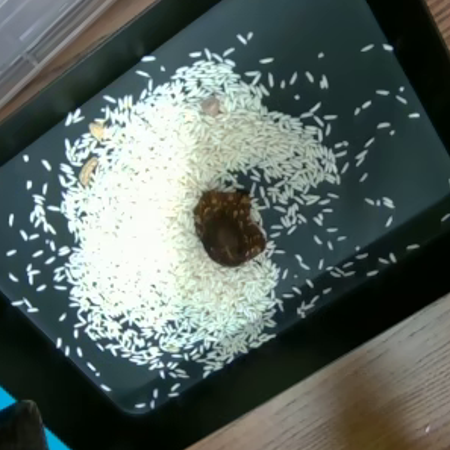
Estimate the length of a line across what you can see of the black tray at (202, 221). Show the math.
True size ≈ 19.6 cm
Edge pixels: (99, 47), (297, 381)
Size in pixels = sqrt((297 - 99)^2 + (381 - 47)^2) = 388 px
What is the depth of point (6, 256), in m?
0.270
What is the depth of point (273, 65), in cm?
24.4
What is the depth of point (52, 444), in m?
0.319
